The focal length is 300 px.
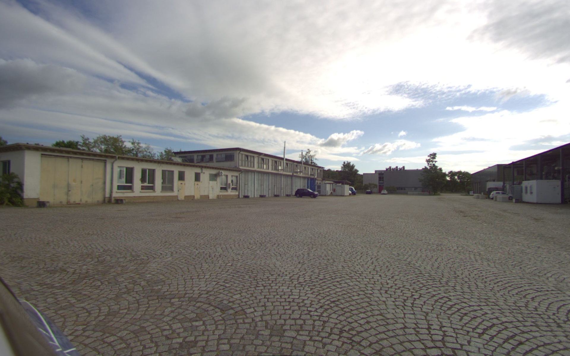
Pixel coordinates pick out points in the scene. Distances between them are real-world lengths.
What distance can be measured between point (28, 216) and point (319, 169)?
2690 inches

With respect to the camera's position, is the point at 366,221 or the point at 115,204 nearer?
the point at 366,221

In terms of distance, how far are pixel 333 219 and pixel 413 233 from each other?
16.2ft

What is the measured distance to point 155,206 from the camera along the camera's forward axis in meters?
24.9

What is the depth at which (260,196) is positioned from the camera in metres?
50.3

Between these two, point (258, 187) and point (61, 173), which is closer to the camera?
point (61, 173)

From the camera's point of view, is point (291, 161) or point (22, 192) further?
point (291, 161)

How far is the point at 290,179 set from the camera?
202 ft

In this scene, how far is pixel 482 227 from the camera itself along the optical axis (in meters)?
13.1

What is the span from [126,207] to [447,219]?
21.7 meters

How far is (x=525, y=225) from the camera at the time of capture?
14.0 metres

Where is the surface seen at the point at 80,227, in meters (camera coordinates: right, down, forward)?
(-7.11, 1.75, 10.53)

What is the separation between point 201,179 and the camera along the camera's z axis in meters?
36.5

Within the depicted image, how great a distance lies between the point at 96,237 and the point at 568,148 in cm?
4851

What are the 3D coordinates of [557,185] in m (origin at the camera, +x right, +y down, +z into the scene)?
(33.48, 1.03, 35.83)

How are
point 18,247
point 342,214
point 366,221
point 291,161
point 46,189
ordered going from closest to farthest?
point 18,247 < point 366,221 < point 342,214 < point 46,189 < point 291,161

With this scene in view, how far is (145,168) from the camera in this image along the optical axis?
29279 millimetres

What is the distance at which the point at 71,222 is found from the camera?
1198 cm

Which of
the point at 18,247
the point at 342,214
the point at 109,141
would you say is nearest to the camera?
the point at 18,247

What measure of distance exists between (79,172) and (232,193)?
68.2ft

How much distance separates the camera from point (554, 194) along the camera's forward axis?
3588 centimetres

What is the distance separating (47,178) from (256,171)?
30357 mm

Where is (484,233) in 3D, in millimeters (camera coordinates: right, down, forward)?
(7337, 1981, 10648)
